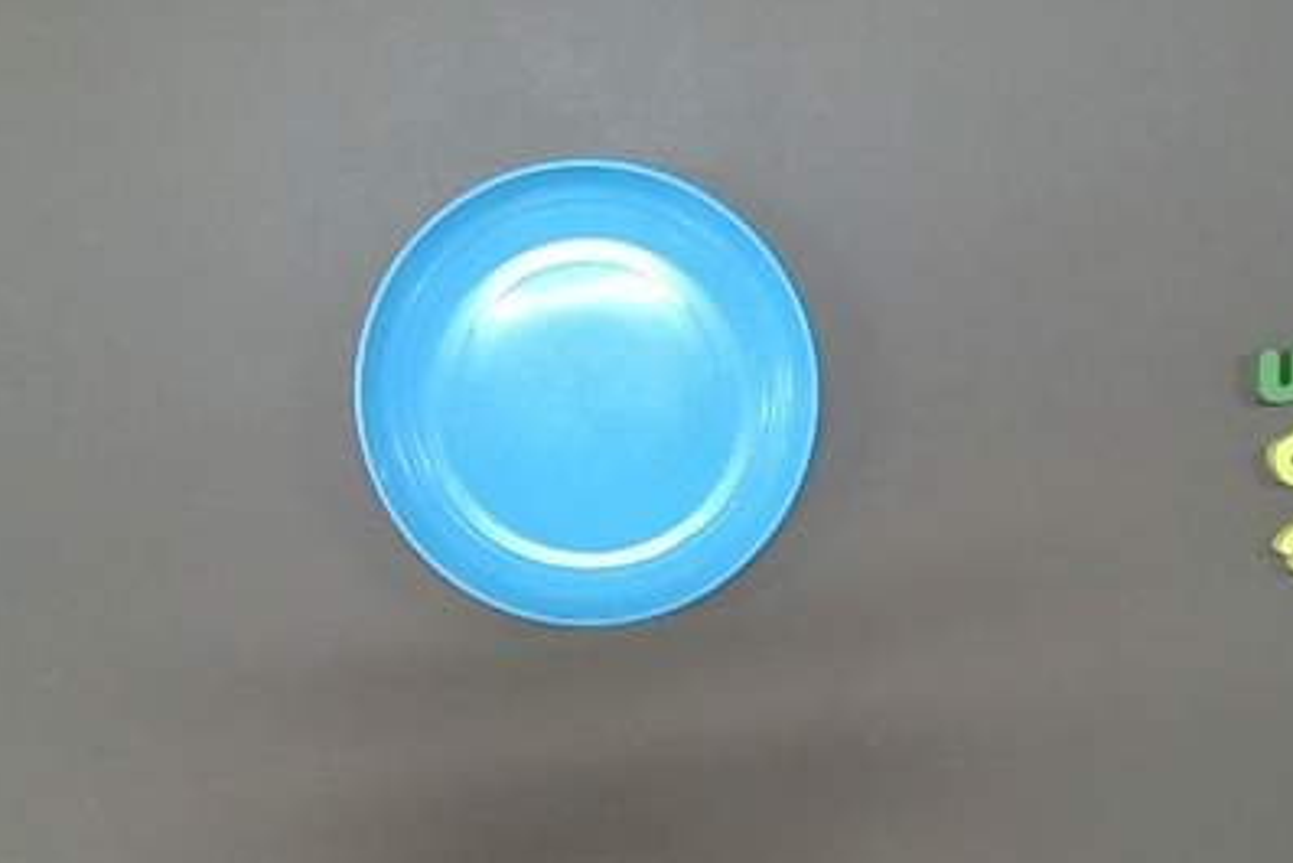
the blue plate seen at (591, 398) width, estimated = 20.0 cm
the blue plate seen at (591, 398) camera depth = 55.5 cm
